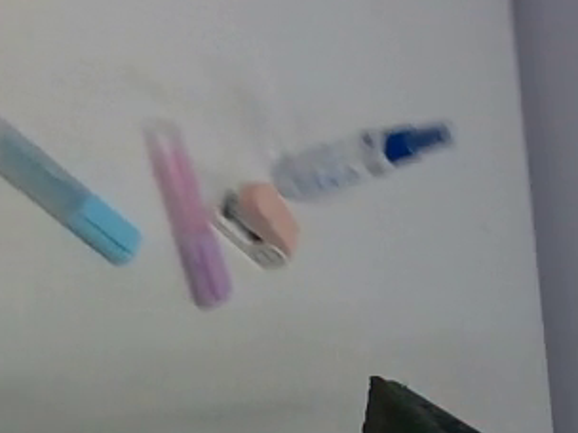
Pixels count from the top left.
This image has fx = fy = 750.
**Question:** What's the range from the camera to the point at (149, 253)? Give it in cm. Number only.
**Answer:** 44.8

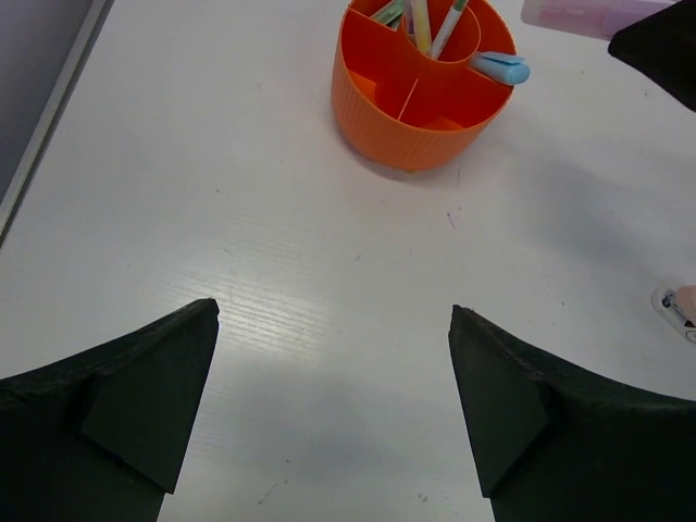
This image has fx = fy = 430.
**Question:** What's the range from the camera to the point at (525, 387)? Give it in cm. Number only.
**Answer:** 8.4

